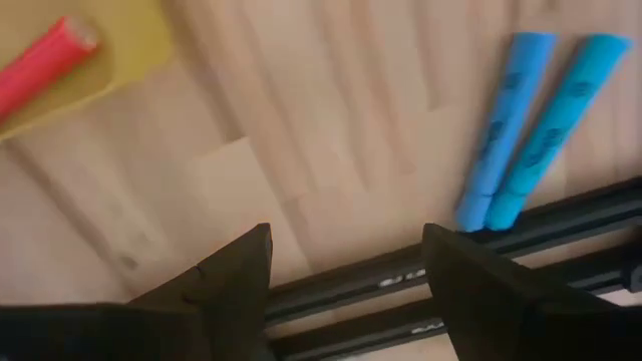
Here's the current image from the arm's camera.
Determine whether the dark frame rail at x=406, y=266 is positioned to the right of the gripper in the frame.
yep

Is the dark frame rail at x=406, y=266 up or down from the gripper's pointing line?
down

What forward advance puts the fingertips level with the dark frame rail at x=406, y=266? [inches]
about 3.7 in

